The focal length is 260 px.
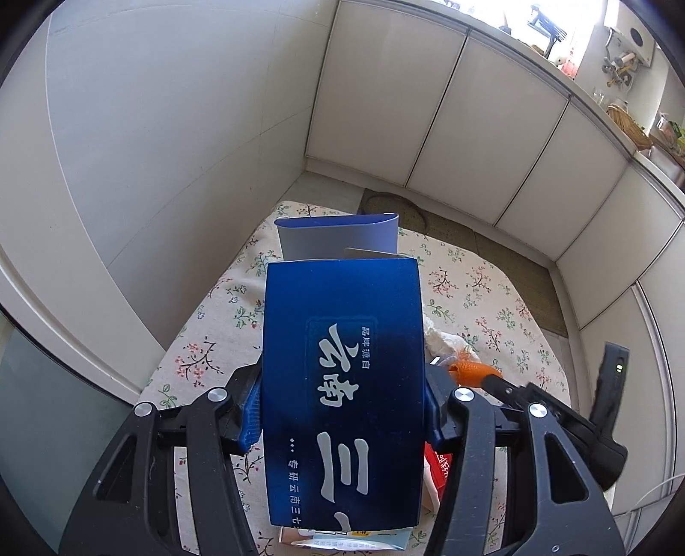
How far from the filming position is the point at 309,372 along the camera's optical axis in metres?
0.08

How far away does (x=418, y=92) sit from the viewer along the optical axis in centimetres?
64.5

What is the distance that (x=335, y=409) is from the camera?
3.10 inches

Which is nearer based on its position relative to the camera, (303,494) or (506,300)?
(303,494)

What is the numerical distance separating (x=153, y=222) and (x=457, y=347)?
44.7 cm

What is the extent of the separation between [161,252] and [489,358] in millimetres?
520

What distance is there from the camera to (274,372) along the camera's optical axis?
8.4cm

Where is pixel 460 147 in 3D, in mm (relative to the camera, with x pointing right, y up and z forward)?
(394, 444, 745)

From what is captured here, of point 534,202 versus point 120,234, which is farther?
point 534,202

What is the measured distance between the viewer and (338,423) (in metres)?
0.08

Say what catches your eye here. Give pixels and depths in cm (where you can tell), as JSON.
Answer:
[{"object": "white wall", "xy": [171, 128], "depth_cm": 26.4}, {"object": "blue carton", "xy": [343, 385], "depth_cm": 8.1}, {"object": "pale packet", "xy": [343, 543]}]

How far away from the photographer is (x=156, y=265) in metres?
0.35

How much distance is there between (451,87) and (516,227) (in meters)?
0.61

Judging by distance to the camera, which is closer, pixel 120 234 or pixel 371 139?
pixel 120 234

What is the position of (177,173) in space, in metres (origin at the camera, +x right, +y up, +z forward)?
(-0.251, 0.163, 0.323)

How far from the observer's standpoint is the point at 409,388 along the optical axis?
79mm

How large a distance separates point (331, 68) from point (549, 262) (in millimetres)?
1220

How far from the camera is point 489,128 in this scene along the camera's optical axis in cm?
65.6
